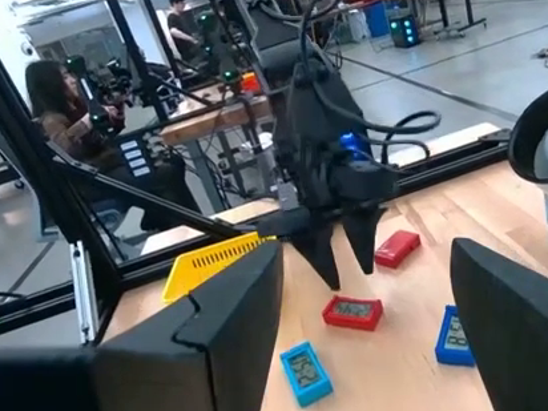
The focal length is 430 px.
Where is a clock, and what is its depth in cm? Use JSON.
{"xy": [310, 382], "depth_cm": 41.3}
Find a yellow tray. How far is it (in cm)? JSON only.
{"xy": [201, 262], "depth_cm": 64.1}
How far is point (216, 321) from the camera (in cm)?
6.5
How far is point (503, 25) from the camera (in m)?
5.46
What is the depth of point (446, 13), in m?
5.82
